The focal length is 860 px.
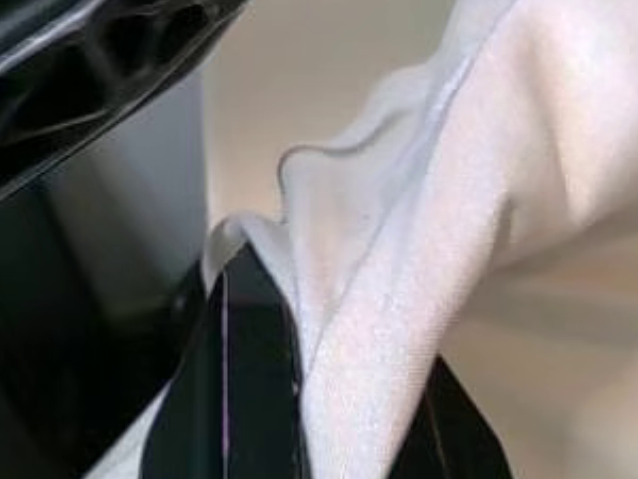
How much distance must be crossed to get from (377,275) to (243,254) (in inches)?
0.69

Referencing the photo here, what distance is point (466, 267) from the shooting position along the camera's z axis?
78 mm

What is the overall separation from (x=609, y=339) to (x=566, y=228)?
41 millimetres

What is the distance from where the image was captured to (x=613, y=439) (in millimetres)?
127

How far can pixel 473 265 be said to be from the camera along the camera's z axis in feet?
0.256

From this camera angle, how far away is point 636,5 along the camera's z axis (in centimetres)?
10.8

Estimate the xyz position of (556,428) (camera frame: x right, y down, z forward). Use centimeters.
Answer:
(3.1, 2.5, 12.4)

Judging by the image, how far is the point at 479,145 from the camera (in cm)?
8.5

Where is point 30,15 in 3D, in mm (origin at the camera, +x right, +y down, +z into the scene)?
(-32, -25, 92)

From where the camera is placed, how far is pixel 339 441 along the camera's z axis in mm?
72

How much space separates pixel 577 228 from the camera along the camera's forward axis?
0.315ft

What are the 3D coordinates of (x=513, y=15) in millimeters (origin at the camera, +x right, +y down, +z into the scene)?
(23, -26, 102)

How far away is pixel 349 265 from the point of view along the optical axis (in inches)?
3.29

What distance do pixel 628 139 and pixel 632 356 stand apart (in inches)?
1.79

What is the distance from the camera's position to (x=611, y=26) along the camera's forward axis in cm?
10.4

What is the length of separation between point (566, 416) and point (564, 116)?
48 mm
